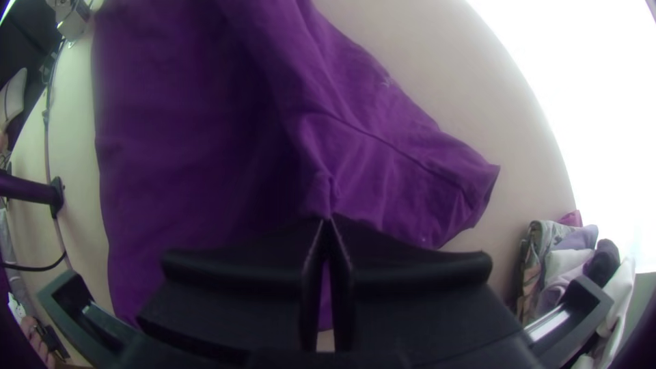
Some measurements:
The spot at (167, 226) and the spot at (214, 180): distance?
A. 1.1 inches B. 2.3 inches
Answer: B
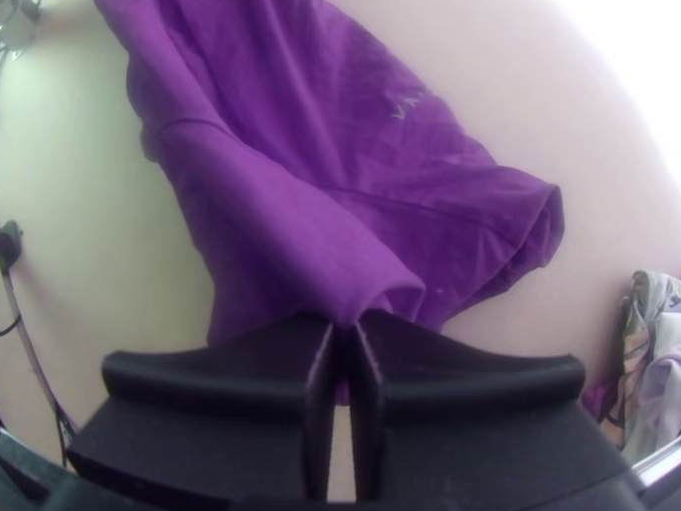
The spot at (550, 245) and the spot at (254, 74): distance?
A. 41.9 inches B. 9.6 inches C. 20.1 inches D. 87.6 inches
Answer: B
